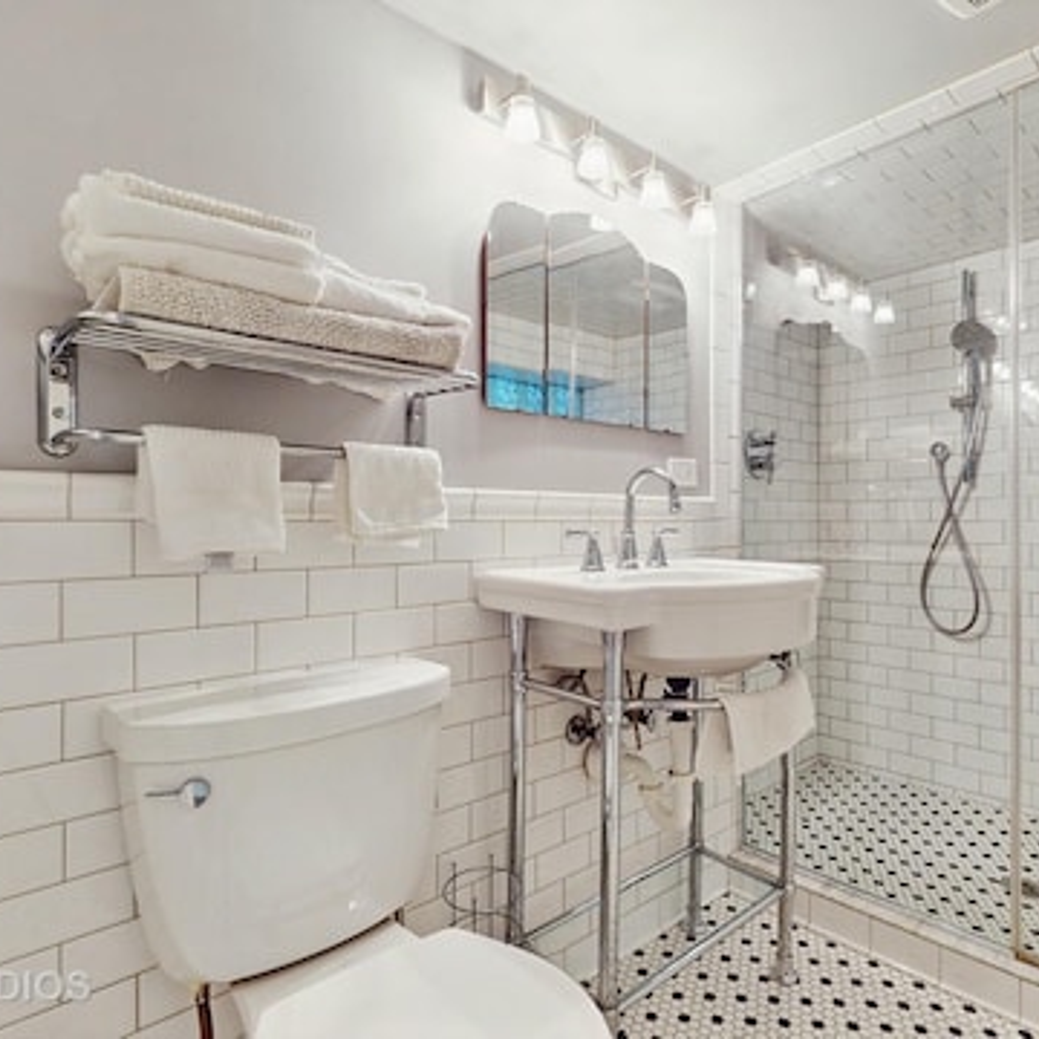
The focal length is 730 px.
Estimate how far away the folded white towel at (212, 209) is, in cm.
97.1
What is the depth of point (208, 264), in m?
0.95
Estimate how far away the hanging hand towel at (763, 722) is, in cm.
139.6
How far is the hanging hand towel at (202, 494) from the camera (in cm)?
101.4
